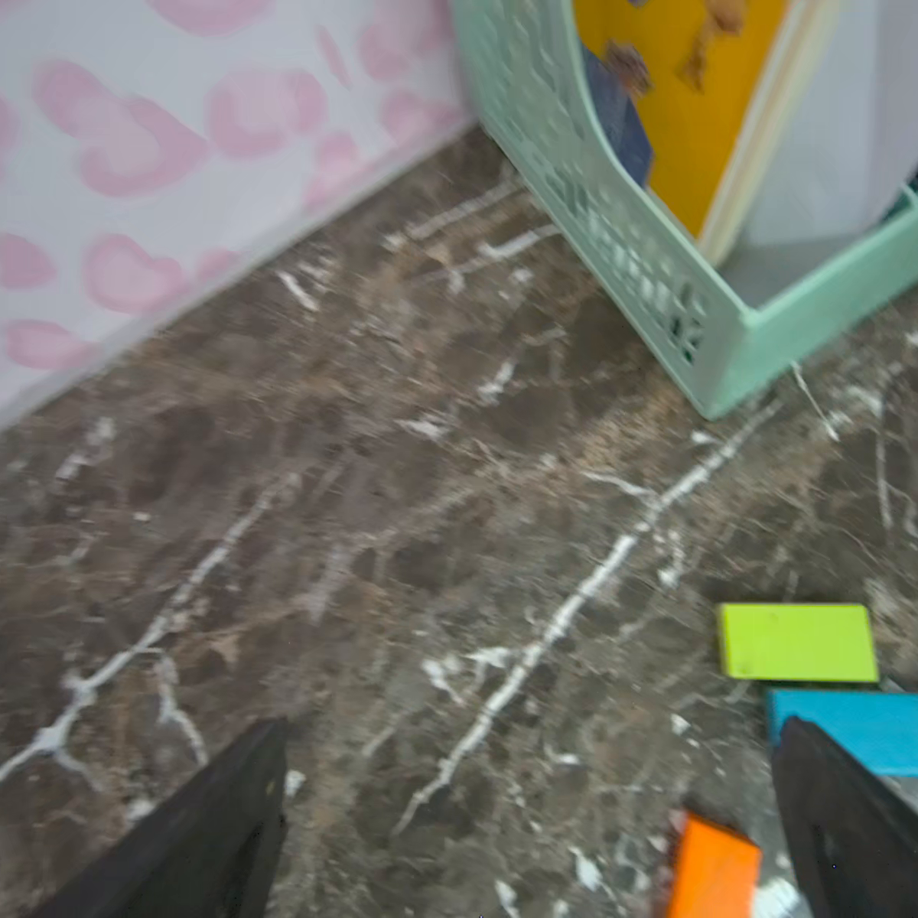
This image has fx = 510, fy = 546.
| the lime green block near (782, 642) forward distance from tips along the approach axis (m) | 0.108 |
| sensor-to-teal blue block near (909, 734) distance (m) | 0.214 |
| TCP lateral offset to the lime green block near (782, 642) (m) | right 0.113 |
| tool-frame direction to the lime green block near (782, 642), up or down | down |
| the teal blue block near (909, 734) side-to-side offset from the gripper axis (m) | right 0.159 |
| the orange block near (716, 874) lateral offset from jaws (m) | right 0.076 |
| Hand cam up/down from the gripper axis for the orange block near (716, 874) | down |
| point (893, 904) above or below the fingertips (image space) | below |
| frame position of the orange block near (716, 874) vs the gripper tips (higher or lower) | lower |
